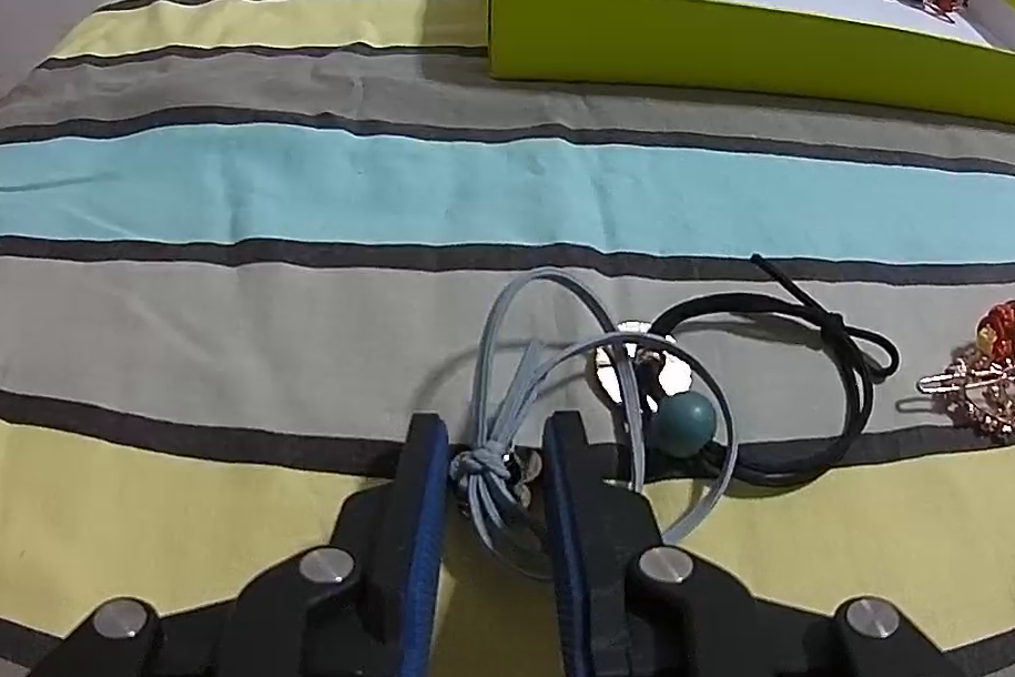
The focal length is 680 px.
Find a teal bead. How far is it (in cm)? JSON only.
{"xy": [682, 423], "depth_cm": 12.5}
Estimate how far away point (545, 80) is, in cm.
21.6
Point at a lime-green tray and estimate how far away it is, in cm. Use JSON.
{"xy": [991, 62], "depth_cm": 19.9}
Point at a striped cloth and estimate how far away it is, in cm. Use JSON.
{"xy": [233, 238], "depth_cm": 16.4}
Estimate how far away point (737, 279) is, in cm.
16.0
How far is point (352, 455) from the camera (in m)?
0.126
